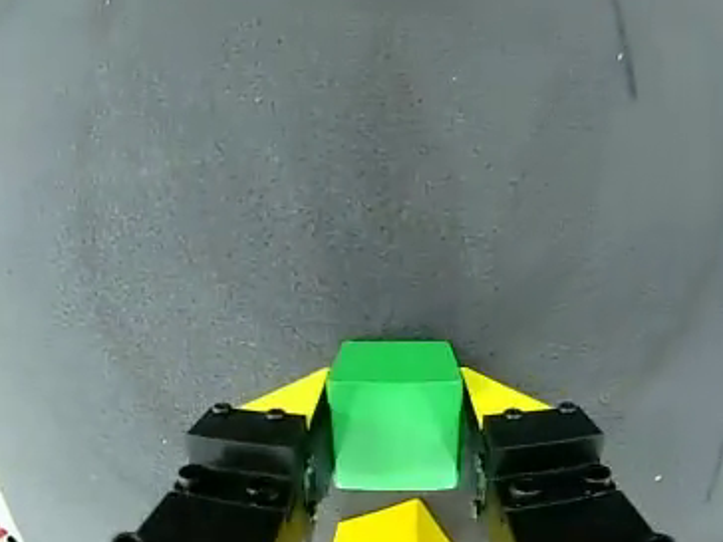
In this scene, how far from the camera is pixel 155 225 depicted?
0.121 metres

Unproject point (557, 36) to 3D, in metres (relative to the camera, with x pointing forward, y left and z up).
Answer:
(0.098, -0.056, 0.068)

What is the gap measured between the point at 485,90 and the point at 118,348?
146 millimetres

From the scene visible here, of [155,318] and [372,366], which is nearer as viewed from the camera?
[372,366]

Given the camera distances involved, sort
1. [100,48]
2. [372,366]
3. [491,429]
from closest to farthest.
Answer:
[491,429], [372,366], [100,48]

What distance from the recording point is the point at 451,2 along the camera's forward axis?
0.332 ft

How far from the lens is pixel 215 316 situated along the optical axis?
0.123 m

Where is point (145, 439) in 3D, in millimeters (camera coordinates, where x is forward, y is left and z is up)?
(134, 82, -65)

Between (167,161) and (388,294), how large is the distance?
7.9 cm

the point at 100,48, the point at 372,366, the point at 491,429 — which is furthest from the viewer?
the point at 100,48

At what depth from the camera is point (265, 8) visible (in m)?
0.108

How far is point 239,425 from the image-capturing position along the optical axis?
75mm

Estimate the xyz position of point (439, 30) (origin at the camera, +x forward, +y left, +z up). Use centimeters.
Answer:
(10.3, -2.1, 6.7)

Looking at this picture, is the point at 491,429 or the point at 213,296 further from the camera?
the point at 213,296

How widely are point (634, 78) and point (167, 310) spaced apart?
163 mm

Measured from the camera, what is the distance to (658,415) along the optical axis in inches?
4.33

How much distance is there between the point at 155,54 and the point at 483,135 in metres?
0.109

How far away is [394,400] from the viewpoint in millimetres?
89

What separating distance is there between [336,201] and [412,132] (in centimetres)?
2.8

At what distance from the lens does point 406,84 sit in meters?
0.106

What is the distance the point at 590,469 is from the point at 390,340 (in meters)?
0.066

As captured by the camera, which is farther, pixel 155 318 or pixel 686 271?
pixel 155 318

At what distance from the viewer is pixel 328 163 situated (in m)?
0.112
